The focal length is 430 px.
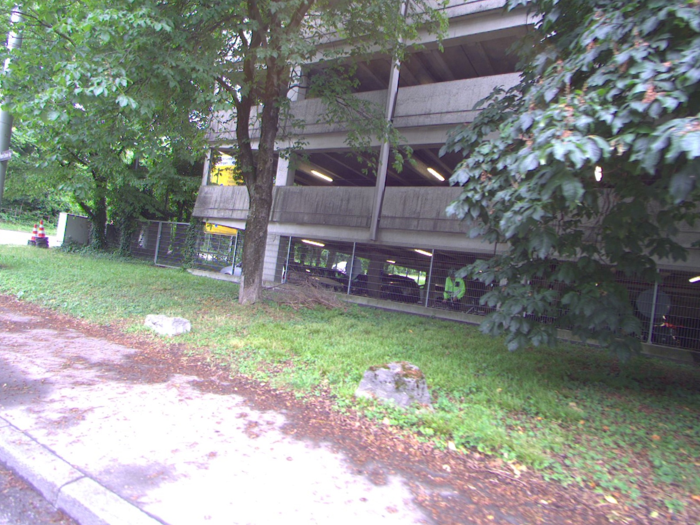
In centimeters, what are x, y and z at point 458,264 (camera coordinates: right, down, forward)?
(471, 7, 1875)

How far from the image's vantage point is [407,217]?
480 inches

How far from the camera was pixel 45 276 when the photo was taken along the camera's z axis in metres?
10.8

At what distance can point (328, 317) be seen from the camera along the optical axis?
8552 mm

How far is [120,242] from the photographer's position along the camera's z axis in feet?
64.3

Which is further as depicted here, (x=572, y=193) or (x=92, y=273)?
(x=92, y=273)

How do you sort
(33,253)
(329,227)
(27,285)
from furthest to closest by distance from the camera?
1. (33,253)
2. (329,227)
3. (27,285)

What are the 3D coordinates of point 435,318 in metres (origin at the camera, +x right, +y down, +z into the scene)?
(2.25, 1.43, 11.38)

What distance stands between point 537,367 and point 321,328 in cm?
342

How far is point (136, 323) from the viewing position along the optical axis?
22.7 ft

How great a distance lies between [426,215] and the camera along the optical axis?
39.0ft

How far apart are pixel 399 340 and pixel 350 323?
124 cm

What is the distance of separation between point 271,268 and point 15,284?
23.3 ft

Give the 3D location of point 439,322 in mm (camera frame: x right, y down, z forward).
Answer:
(2089, 1350, 10131)

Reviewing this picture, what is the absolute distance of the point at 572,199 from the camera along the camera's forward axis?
3257 millimetres

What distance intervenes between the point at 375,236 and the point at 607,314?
858 cm

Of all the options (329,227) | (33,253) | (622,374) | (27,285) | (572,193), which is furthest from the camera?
(33,253)

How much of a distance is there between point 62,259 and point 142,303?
8.94 metres

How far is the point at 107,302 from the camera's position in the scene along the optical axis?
8.42 m

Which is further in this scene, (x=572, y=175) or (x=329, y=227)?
(x=329, y=227)

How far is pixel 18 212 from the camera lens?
36587mm

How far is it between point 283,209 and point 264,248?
5.72 metres

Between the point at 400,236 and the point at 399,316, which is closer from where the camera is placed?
the point at 399,316
